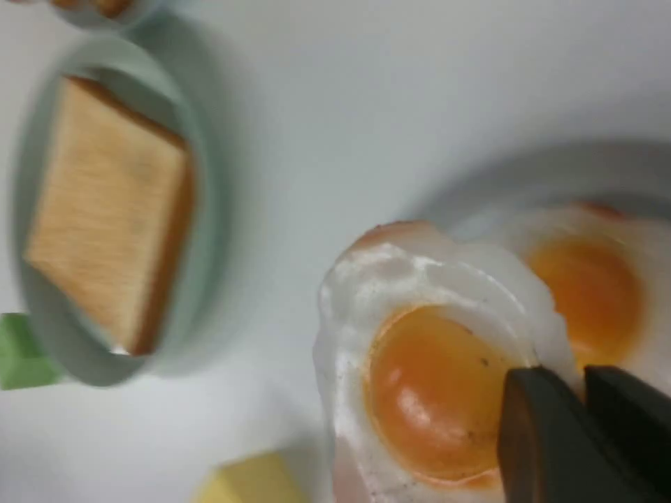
Could you estimate how far point (54, 217) is from the camera? A rough figure will do.
In this image, the depth of point (54, 217) is roughly 36 cm.
point (1, 473) or point (364, 101) nearer to camera
Between point (364, 101) and point (1, 473), the nearer to the camera turns out to be point (364, 101).
In this picture, how far from the camera is point (8, 295)? A rough figure will do.
From the lens, point (8, 295) is about 44 cm away.
how about point (545, 154), is it farther than 10 cm from the camera
Yep.
